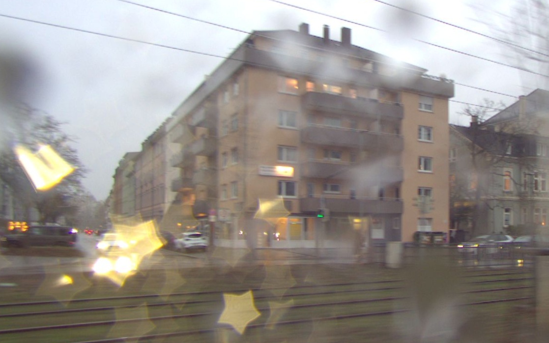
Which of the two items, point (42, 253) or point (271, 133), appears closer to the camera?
point (42, 253)

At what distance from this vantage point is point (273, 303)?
392 inches

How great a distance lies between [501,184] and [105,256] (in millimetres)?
39124

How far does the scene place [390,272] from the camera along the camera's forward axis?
616 inches

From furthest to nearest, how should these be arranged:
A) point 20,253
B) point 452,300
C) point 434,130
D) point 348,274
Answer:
point 434,130 > point 20,253 > point 348,274 > point 452,300

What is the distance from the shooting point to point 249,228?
3894 centimetres

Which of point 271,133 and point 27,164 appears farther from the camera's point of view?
point 271,133

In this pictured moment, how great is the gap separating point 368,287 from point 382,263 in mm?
7416

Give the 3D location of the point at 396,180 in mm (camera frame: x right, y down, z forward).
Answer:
(11122, 677, 43239)

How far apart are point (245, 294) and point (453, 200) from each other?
138ft

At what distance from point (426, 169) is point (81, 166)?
28311mm

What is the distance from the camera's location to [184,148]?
5995 cm

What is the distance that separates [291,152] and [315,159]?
2302 mm

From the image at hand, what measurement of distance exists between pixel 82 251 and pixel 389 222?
24842 millimetres

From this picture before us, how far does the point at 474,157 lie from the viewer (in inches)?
2015

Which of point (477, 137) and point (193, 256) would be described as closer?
point (193, 256)

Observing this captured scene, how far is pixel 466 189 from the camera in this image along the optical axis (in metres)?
52.1

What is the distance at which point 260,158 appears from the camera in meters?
39.5

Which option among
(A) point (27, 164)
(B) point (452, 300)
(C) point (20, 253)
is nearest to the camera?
(B) point (452, 300)

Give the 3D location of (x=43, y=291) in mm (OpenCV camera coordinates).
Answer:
(-5344, 2740, 12210)

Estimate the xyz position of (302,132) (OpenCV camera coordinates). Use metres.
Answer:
(2.32, -3.03, 40.26)

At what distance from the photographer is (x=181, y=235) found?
38.6 metres

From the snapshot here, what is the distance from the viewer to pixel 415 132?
4383 centimetres
